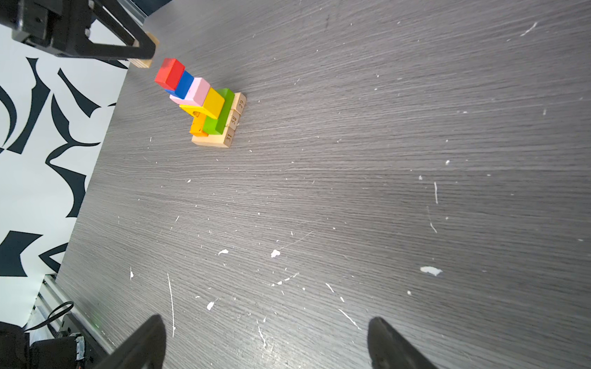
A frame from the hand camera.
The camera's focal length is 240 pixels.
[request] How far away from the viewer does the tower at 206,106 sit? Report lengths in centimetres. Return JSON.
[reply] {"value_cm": 30}
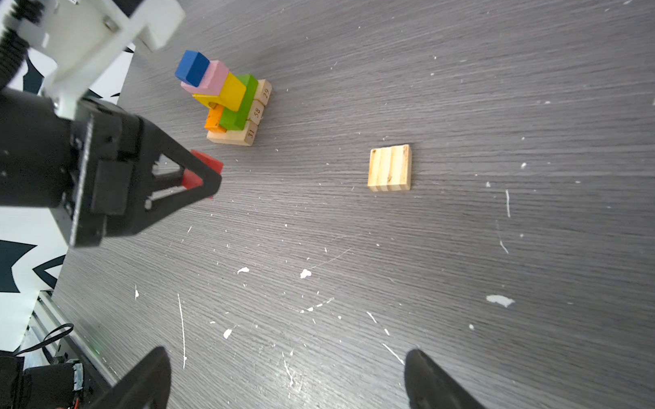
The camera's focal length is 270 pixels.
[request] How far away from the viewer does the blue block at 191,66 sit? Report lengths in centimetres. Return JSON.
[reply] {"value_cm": 25}
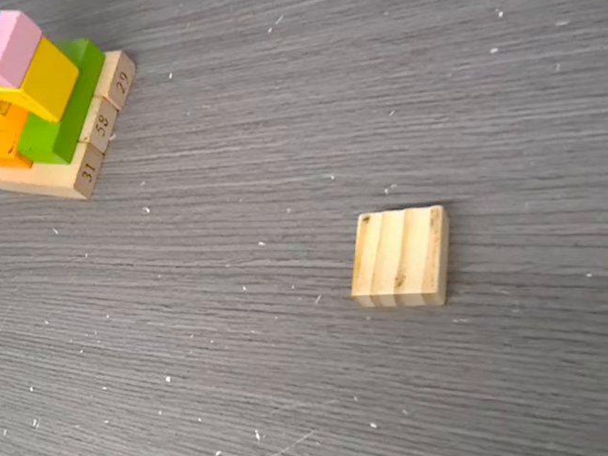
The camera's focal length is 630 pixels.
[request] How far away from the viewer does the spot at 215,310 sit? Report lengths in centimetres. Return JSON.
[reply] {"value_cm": 27}
